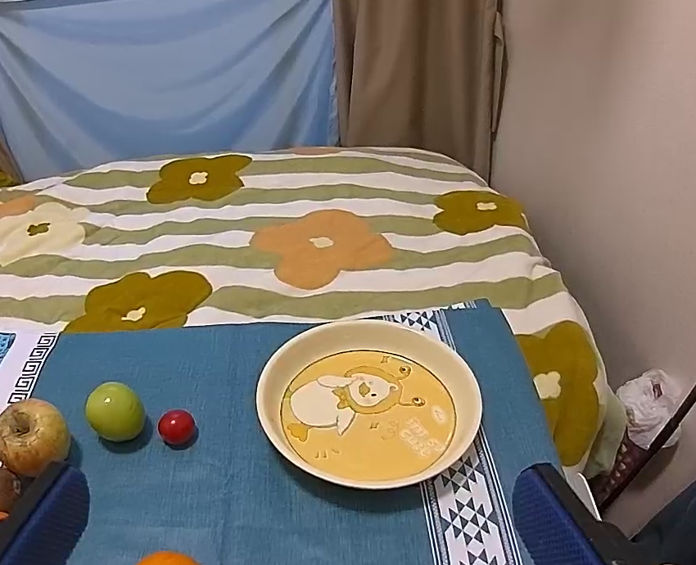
d(the surface at (115, 119), the surface at (525, 74)) (meters): 1.32
d(the surface at (294, 462), the surface at (281, 508)) (meters): 0.04
d(the surface at (197, 29), the surface at (153, 103)) (meters): 0.30
larger camera distance the surface at (115, 119) or the surface at (525, 74): surface at (115, 119)
depth reading for the surface at (153, 103) (meters): 1.54
deeper of the surface at (523, 412) and the surface at (281, 508): surface at (523, 412)
depth of the surface at (294, 462) (meters): 0.37
sensor-to-surface at (197, 29) distance (meters): 1.45
